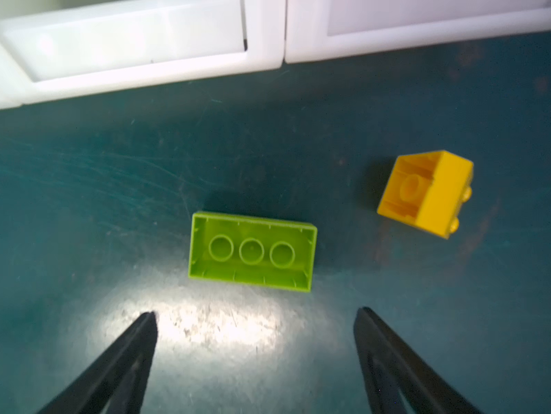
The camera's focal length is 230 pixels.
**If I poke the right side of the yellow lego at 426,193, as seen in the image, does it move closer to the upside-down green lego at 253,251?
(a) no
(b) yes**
(b) yes

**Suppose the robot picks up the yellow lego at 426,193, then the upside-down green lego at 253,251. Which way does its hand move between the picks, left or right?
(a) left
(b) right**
(a) left

